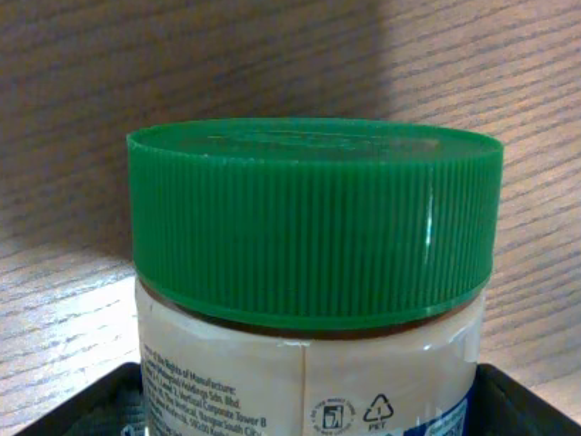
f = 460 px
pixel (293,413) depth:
7 centimeters
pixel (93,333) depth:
12 centimeters
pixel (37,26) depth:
10 centimeters
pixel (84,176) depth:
11 centimeters
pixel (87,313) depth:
12 centimeters
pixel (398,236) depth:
6 centimeters
